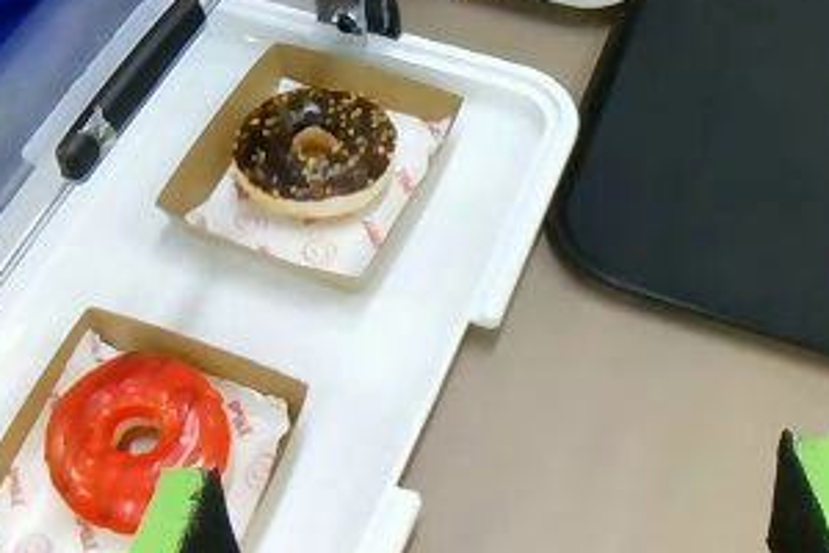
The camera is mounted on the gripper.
Which side of the frame, left or right, would you cut away to lose the chocolate donut located at [319, 145] while keeping the red donut located at [153, 394]? -> Right
Hauling the chocolate donut located at [319, 145] over to the red donut located at [153, 394], which side of the chocolate donut located at [319, 145] is the trailing side, right or left? -> Right
If the items were listed from top to bottom as they appear in the image, would the chocolate donut located at [319, 145] come after the red donut located at [153, 394]? -> No
